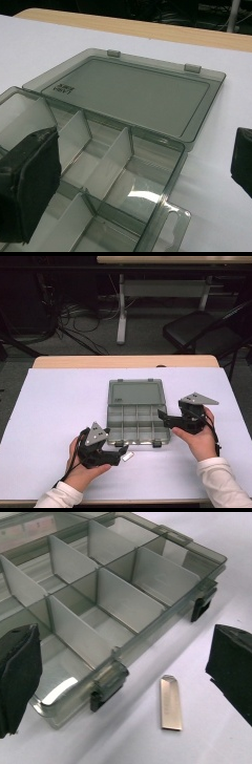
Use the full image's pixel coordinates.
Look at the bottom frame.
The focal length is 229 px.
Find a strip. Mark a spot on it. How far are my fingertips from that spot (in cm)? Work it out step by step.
Where the fingertips would meet: at (131, 642), depth: about 11.2 cm
Strip: at (171, 703), depth: about 15.4 cm
Forward = object depth - fingertip depth = 15.4 - 11.2 = 4.2 cm
Right of the fingertips: about 3.1 cm
Down from the fingertips: about 4.2 cm
Straight-line distance = sqrt(forward^2 + right^2 + down^2) = sqrt(4.2^2 + 3.1^2 + 4.2^2) = 6.7 cm
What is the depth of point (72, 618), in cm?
14.6
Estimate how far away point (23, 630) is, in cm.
9.2
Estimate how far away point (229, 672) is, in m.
0.09
